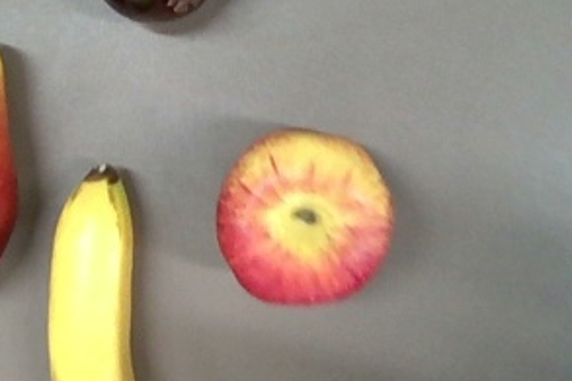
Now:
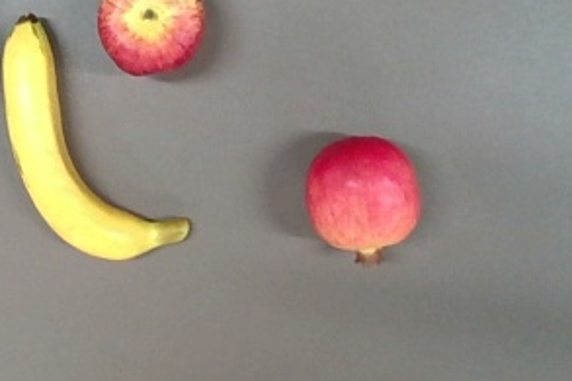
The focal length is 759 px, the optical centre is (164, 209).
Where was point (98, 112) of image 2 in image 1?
[188, 320]
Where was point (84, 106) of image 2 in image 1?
[169, 308]
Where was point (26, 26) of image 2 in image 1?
[100, 187]
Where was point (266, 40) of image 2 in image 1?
[467, 255]
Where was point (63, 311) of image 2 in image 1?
out of view
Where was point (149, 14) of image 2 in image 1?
[306, 215]
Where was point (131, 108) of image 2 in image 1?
[240, 323]
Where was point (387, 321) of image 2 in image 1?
out of view
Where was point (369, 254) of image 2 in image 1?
out of view
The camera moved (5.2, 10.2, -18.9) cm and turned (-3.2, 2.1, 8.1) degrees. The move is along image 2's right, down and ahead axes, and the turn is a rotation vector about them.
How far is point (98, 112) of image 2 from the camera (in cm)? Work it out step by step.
Same point in image 1: (188, 320)
Lens distortion: small
Corrected for the turn = (188, 320) rotated by (3.2, -2.1, -8.1) degrees = (173, 275)
Disparity in y = 275 - 112 = 163 px
Pixels from centre = 275 - 209 = 66 px
Depth = (focal length · move down - pixels from centre · move ahead) / disparity = (759 · 10.2 - 66 · (-18.9)) / 163 = (7741.8 - (-1247.4)) / 163 = 8989.2 / 163 = 55.1 cm
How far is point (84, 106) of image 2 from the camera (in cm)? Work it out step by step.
Same point in image 1: (169, 308)
Lens distortion: small
Corrected for the turn = (169, 308) rotated by (3.2, -2.1, -8.1) degrees = (152, 266)
Disparity in y = 266 - 106 = 160 px
Pixels from centre = 266 - 209 = 57 px
Depth = (focal length · move down - pixels from centre · move ahead) / disparity = (759 · 10.2 - 57 · (-18.9)) / 160 = (7741.8 - (-1077.3)) / 160 = 8819.1 / 160 = 55.1 cm
